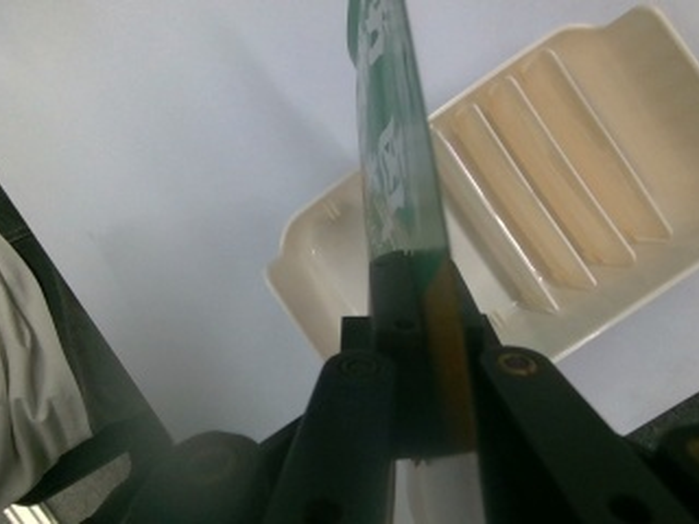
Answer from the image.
What is the distance between the ribbed tray near (558,219) and point (372,383), measured point to point, in millimeters? Roughly is fine. Digits only.
279
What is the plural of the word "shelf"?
The plural of "shelf" is "shelves".
Tell me the distance from the viewpoint to the ribbed tray near (558,219). In millimeters, please. Roughly is fine. Digits only.
310
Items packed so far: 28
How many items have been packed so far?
So far, 28 items have been packed.
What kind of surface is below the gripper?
A plain, pale tabletop
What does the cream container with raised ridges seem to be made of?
Smooth, glossy plastic
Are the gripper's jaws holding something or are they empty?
The jaws are closed on a green and clear wrapped item.
closer to camera: point (315,44) or point (689,121)?
point (689,121)
Guess how far point (206,400) is from the lens. In millimeters, please. Roughly is fine. Digits only.
367
